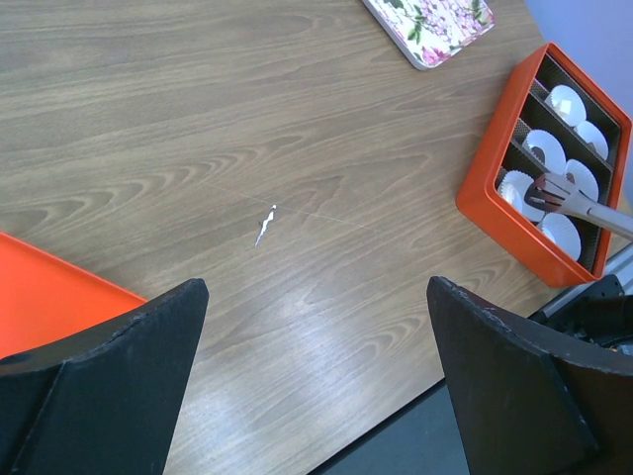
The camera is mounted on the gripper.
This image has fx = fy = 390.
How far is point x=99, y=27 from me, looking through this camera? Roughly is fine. about 0.37 m
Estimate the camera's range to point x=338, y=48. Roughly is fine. about 0.48 m
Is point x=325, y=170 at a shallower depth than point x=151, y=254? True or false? false
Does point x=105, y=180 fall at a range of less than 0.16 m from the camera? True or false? false
